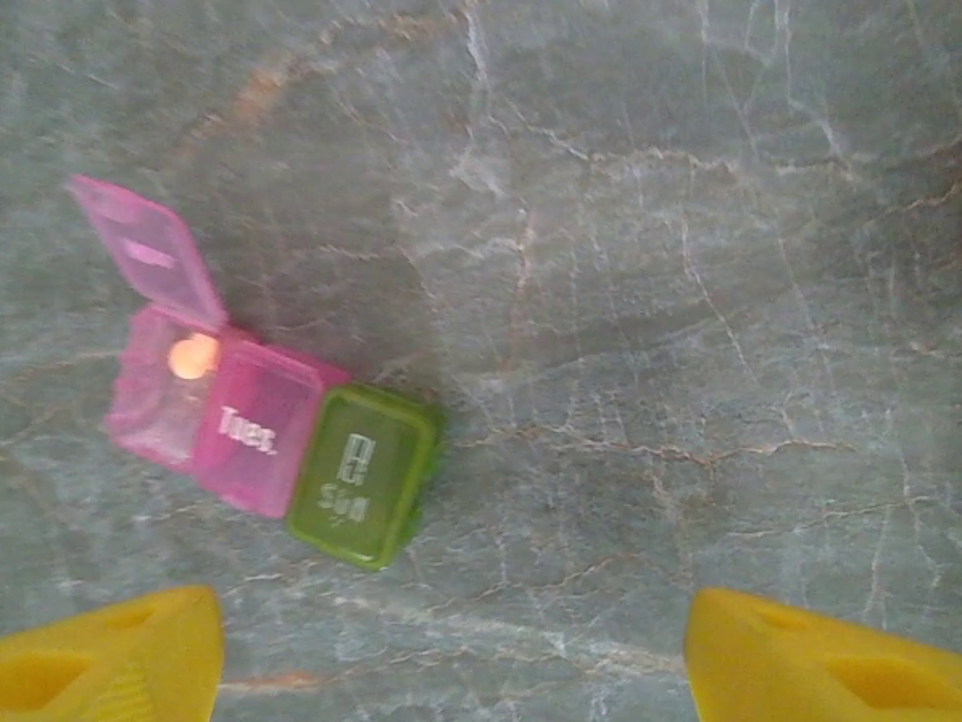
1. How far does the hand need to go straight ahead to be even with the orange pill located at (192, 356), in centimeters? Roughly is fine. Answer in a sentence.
The orange pill located at (192, 356) is 9 centimetres ahead.
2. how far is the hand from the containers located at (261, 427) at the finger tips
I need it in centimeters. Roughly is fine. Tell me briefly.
Close to 8 centimetres.
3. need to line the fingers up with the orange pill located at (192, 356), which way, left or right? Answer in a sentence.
It's left for the orange pill located at (192, 356).
